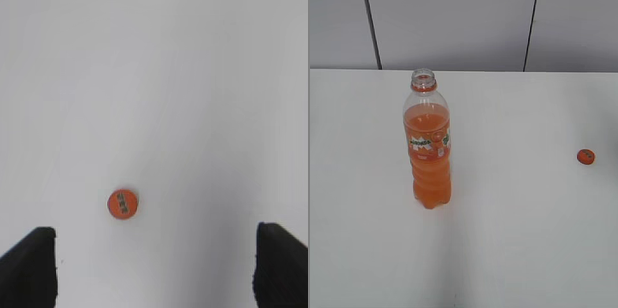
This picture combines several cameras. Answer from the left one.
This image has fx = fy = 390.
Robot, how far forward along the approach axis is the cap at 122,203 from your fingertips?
230 mm.
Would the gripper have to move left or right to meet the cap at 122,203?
Left.
